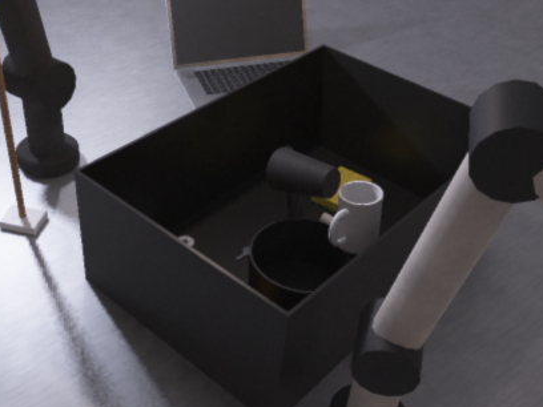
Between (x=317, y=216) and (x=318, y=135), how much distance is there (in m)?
0.24

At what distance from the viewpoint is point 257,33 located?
177.8 cm

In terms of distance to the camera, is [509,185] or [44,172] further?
[44,172]

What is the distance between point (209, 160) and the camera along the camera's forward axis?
1.28 meters

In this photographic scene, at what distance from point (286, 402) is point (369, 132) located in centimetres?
62.9

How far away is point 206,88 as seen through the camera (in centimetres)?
166.1

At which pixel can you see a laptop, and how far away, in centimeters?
(233,27), 175.4 centimeters

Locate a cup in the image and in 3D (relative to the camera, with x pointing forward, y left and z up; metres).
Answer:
[301,174], at (1.103, -0.045, 0.043)

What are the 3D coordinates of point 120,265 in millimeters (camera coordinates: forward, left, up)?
(1068, 225, -92)

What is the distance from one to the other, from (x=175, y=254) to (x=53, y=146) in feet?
1.74

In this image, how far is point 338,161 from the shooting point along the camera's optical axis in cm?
149.1

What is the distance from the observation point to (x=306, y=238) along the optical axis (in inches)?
47.57

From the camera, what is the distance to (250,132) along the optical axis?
1.35m

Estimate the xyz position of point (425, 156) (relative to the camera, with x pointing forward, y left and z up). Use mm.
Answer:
(1370, -283, 87)

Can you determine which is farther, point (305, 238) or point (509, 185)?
point (305, 238)

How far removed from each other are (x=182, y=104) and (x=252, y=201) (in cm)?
37.6

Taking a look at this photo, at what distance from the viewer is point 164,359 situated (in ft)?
3.47

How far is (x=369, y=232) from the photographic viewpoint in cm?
110.4

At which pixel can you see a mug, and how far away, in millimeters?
[357,217], 1086 millimeters
